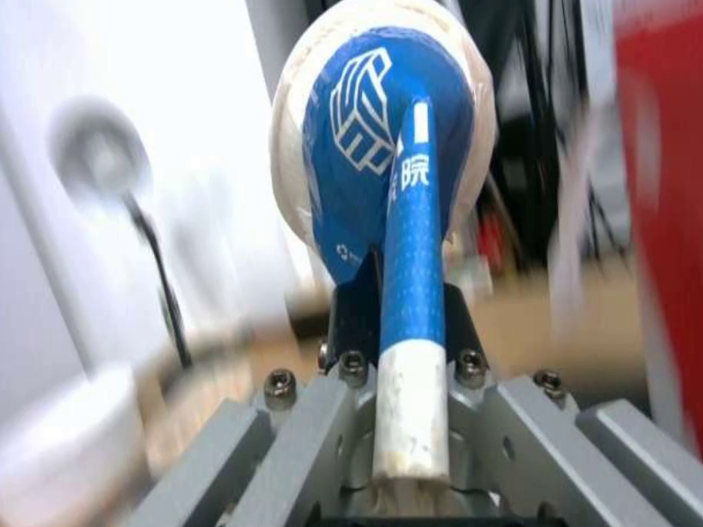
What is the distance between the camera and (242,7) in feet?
2.370

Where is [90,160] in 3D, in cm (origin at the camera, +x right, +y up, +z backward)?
(-40.6, 12.1, -58.5)

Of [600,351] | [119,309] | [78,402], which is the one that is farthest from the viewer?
[119,309]

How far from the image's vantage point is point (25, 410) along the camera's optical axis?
3.291ft

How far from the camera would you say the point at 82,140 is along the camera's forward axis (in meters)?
0.567

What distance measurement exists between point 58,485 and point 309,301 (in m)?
0.435

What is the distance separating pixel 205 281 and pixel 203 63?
0.400 meters

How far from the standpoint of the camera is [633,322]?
0.503 meters

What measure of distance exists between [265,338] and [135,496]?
371mm

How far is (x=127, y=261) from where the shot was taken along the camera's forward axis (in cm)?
104.2

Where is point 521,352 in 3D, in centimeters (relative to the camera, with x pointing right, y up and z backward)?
(25.0, -9.9, -53.6)

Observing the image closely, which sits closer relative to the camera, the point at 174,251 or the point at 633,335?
the point at 633,335

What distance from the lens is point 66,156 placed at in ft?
1.843

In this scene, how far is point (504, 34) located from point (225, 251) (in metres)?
0.931

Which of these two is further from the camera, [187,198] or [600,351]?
[187,198]

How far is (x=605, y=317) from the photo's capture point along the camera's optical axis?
534 mm

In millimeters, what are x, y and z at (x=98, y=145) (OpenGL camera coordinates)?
(-395, 138, -585)

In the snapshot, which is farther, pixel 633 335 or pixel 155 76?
pixel 155 76

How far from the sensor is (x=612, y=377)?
436 millimetres

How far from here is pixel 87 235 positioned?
3.512 feet

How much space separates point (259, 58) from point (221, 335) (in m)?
0.525

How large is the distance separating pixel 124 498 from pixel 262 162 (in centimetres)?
51.4

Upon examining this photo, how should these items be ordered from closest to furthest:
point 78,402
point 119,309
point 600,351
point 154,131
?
1. point 600,351
2. point 78,402
3. point 154,131
4. point 119,309
